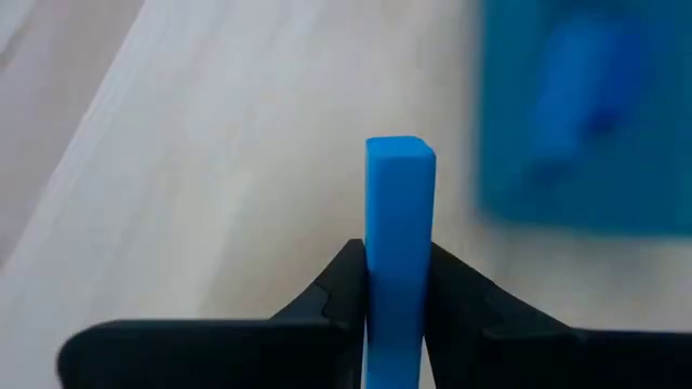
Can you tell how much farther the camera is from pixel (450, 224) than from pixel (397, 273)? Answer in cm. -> 12.1 centimeters
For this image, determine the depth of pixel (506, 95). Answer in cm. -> 21.2 centimeters
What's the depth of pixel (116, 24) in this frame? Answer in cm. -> 19.5 centimeters
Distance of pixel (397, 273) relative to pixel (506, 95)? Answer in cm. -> 17.7 centimeters
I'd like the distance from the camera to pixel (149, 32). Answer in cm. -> 19.6 centimeters
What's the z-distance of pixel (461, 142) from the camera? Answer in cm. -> 20.8 centimeters
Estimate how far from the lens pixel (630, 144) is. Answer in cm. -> 21.2 centimeters
